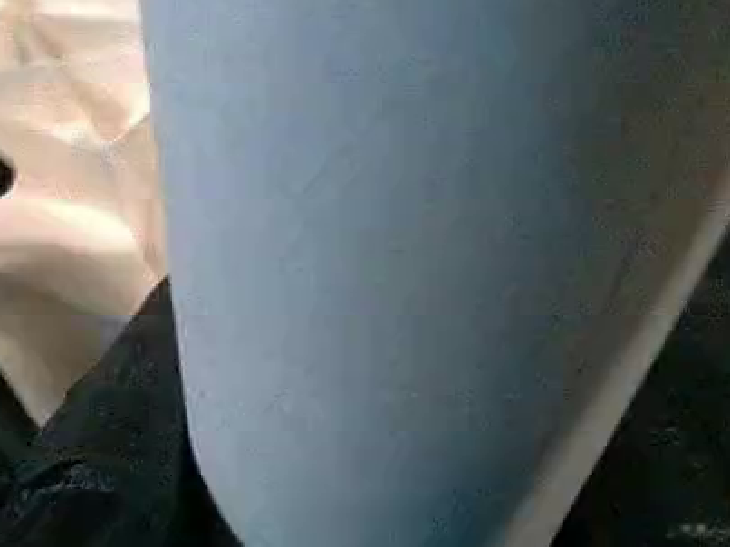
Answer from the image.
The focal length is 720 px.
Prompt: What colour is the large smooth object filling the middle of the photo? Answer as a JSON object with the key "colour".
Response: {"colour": "pale blue-grey"}

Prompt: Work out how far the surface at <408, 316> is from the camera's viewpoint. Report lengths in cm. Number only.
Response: 5.0

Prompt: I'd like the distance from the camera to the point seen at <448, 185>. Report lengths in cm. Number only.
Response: 4.5

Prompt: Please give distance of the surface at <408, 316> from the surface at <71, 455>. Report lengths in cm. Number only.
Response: 3.3

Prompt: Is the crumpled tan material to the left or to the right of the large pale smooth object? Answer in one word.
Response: Left

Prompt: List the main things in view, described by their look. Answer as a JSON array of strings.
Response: ["large pale smooth object", "crumpled tan material", "dark material"]

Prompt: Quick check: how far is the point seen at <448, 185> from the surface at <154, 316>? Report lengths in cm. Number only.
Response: 4.8

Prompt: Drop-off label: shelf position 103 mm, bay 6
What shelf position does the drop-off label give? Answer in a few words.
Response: 103 mm

